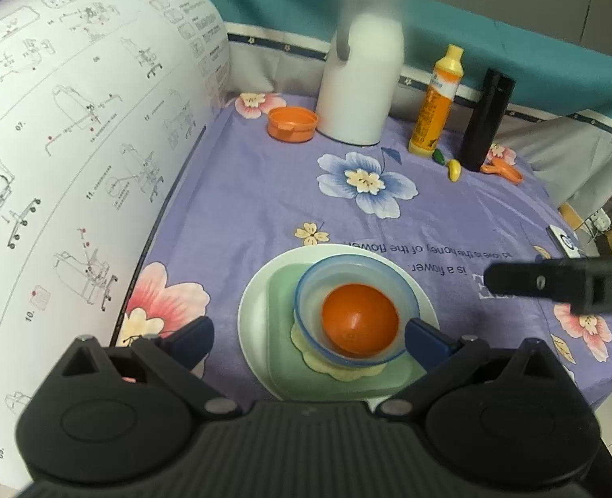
Is the distance from the camera to the point near (485, 121) greater than the distance to the green square plate near (283, 310)? Reply YES or NO. YES
closer one? the white jug near (359, 77) / the pale yellow scalloped dish near (345, 372) pale yellow scalloped dish
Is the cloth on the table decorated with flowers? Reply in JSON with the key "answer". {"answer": "yes"}
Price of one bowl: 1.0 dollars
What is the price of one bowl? 1.0 dollars
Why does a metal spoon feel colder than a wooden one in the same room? Metal conducts heat away from your hand faster than wood does.
How far away from the viewer does the white round plate near (261, 310) sit? (in cm) Leave out the unit. 25.8
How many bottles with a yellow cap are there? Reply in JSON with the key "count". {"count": 1}
Camera distance of the large instruction sheet near (83, 149)? (in cm) Leave out the unit. 23.3
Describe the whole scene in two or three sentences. A black gripper reaches over a table covered with a purple floral cloth, where dishes are stacked with a rounded orange item at the center. Toward the back are a white jug, a small orange dish, a yellow-capped bottle and a black cylinder. A large sheet printed with line drawings curves up on the left.
